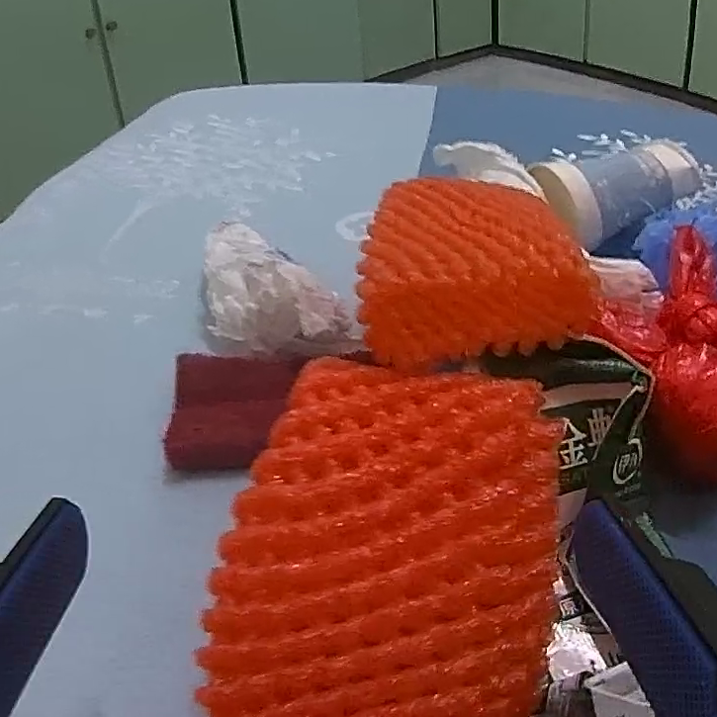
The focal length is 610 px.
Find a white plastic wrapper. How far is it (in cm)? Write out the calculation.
Pixel: (267, 306)
Edges: (241, 348), (302, 267)
Apparent size = √((302 − 241)² + (348 − 267)²) = 101 px
True size ≈ 3.9 cm
Depth = focal length × true size / apparent size = 610 × 3.9 / 101 = 23.6 cm
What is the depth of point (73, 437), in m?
0.225
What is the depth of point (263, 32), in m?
1.729
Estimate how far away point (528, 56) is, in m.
2.399
